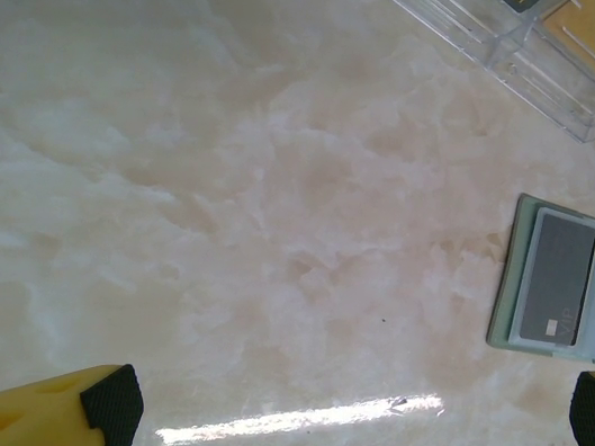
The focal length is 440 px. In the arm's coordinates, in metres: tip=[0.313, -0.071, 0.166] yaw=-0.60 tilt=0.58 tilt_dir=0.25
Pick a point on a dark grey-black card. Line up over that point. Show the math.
Dark grey-black card: pixel (566, 242)
Spot straight below the gripper: (240, 284)
Gap right in the image ≈ 0.221 m
Gap up in the image ≈ 0.019 m
Image right, in the arm's axes = (cos(yaw), sin(yaw)) = (cos(-0.60), sin(-0.60)) = (0.825, -0.565)
Image up, in the arm's axes = (-sin(yaw), cos(yaw)) = (0.565, 0.825)
Move = gap right × image right + gap up × image up = 0.221 × (0.825, -0.565) + 0.019 × (0.565, 0.825) = (0.193, -0.109) m
Goal = tip + move = (0.313, -0.071) + (0.193, -0.109) = (0.506, -0.180) m
Length of the move = √(0.193² + (-0.109)²) = 0.222 m
Lined up already (within 0.02 m)? 0.222 ≥ 0.02, so no
